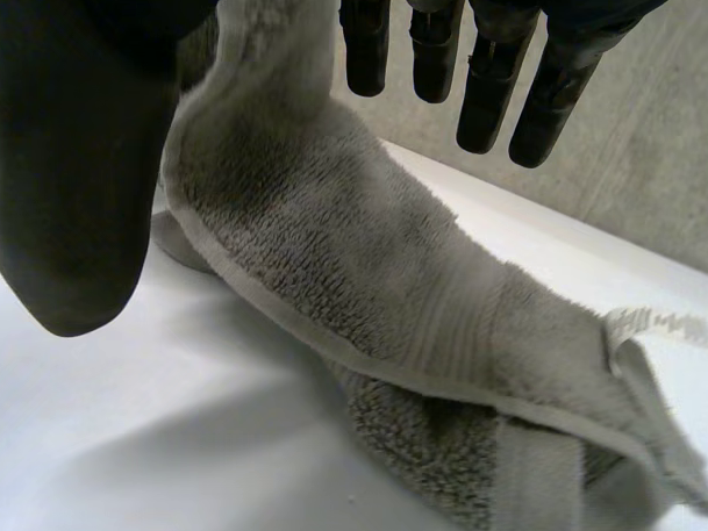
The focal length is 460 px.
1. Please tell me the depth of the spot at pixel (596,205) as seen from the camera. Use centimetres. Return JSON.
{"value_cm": 61.3}
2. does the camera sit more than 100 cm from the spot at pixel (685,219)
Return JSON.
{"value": false}
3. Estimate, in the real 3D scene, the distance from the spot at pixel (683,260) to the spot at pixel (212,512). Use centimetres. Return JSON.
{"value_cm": 59.9}
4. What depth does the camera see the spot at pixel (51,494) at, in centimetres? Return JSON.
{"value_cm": 19.5}
